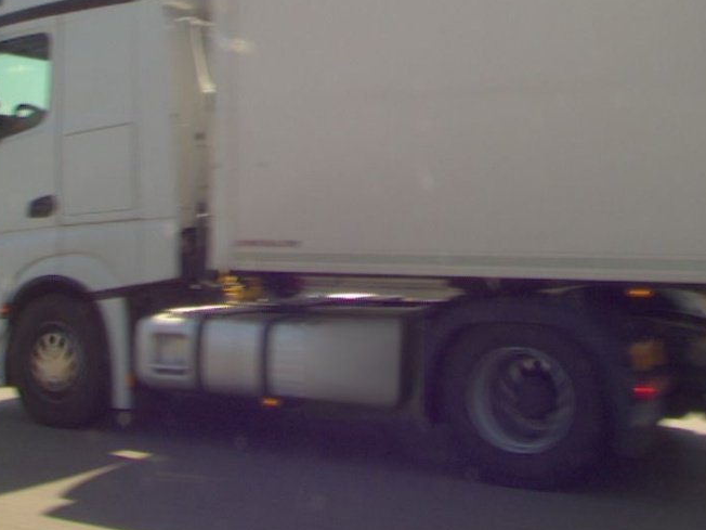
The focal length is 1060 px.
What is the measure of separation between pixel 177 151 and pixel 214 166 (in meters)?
0.34

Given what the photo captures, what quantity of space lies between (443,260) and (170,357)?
2.20m

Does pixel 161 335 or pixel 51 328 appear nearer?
pixel 161 335

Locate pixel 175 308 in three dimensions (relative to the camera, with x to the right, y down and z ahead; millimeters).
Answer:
(-1240, 285, 7430)

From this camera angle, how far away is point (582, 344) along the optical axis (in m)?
6.39

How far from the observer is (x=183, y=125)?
7.30 m

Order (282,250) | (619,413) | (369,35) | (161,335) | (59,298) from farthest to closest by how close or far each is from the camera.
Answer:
(59,298)
(161,335)
(282,250)
(369,35)
(619,413)

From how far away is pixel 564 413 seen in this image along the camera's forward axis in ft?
20.7

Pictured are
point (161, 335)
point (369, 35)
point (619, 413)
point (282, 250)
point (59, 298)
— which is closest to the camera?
point (619, 413)

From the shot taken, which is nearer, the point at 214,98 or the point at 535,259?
the point at 535,259

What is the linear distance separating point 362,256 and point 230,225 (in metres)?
1.09

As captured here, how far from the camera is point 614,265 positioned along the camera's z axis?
18.8 ft

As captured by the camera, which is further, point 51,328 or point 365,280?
point 51,328

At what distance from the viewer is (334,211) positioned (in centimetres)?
666

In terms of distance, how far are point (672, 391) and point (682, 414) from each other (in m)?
0.13

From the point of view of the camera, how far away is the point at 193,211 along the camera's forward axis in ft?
23.8

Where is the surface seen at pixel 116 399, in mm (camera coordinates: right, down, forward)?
(-1701, 918, 7642)

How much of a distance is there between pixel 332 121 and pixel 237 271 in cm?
121

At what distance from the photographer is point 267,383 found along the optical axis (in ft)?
22.9

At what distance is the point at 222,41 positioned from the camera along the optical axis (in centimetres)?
710

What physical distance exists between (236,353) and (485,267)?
198 cm

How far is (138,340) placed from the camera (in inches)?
300

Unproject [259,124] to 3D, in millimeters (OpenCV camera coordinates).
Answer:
(-623, -898, 6965)
